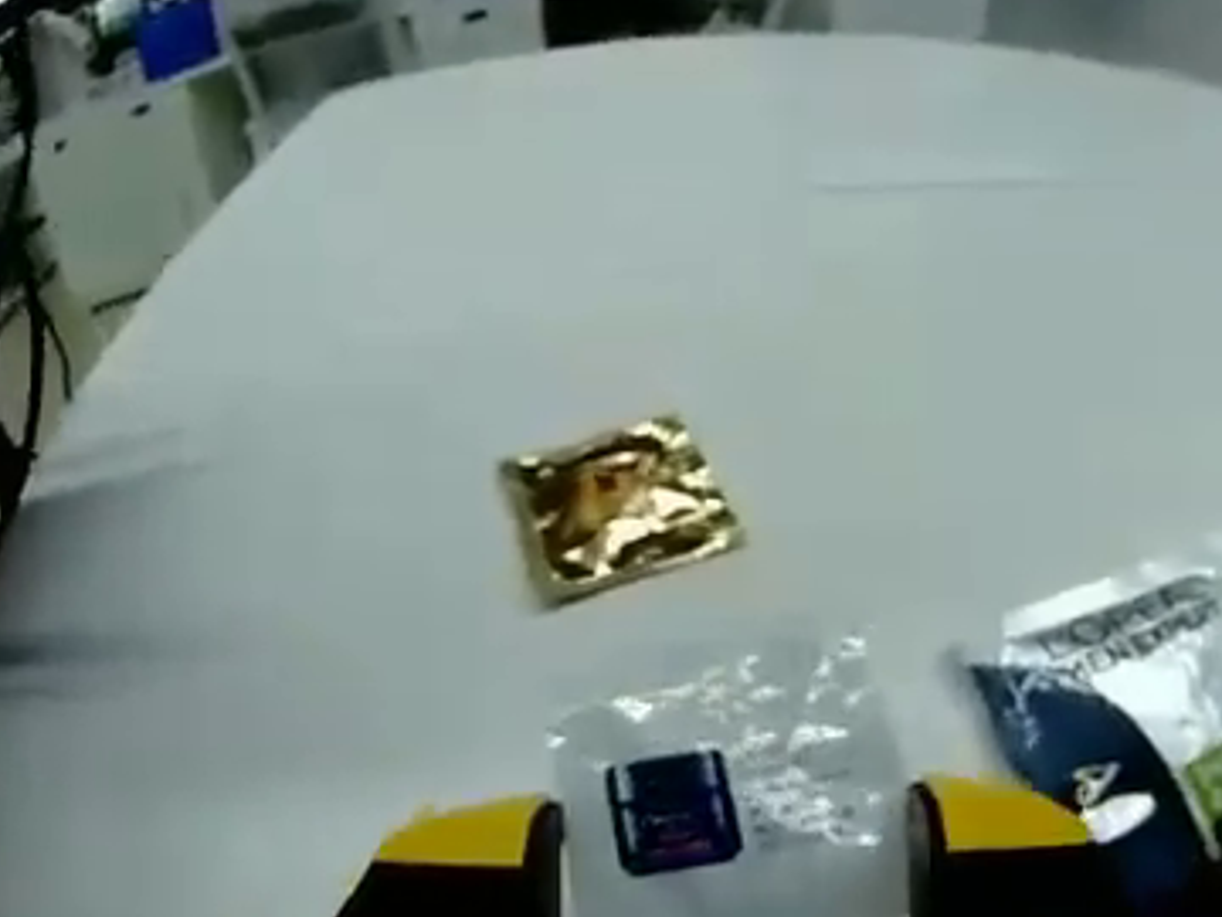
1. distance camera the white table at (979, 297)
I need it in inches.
The camera is 12.7 in from the white table at (979, 297).
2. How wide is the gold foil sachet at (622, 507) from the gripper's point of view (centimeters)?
roughly 6.3 cm
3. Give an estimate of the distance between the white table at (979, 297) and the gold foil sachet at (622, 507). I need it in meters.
approx 0.205 m
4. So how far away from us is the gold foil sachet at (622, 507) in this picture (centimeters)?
Close to 22.3 cm.
